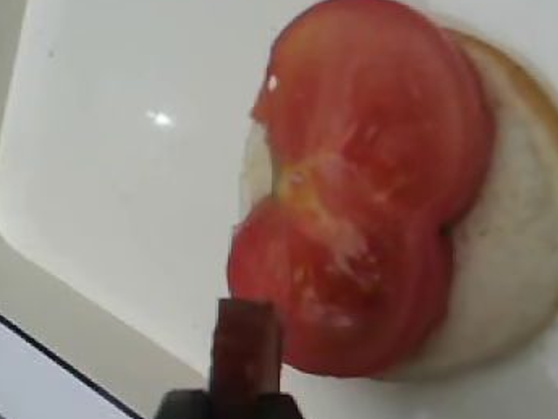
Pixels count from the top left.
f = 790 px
sensor-to-spot at pixel x=248, y=185 distance:
0.209 m
sensor-to-meat patty located at x=245, y=343 distance:
0.116 m
the spot at pixel x=135, y=303 depth value:
0.254 m
camera range to the spot at pixel x=138, y=105:
0.243 m
farther from viewpoint the spot at pixel x=471, y=122 vs the spot at pixel x=71, y=235:
the spot at pixel x=71, y=235
direct distance the spot at pixel x=138, y=105–the meat patty located at x=245, y=343:
0.142 m
